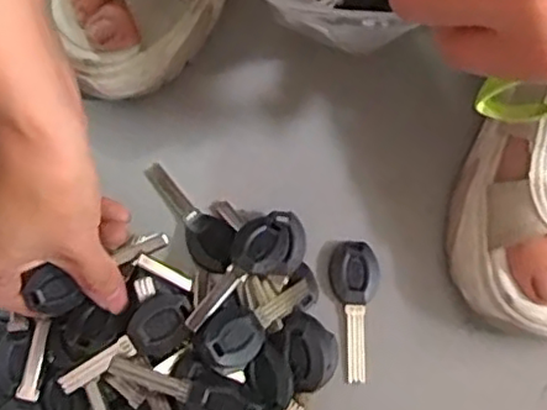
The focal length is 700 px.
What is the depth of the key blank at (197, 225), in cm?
38.6
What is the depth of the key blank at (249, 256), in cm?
35.7
